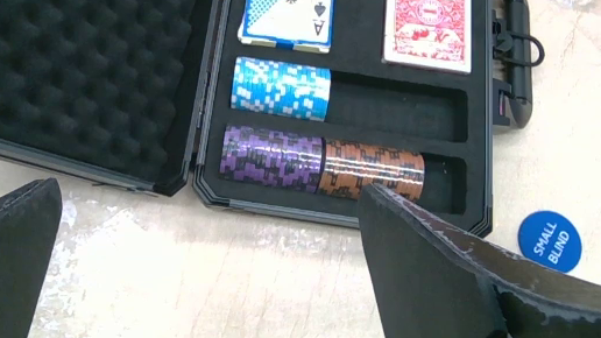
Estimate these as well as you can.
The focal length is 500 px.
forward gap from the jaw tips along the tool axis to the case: 14.5 cm
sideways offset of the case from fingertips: left: 11.5 cm
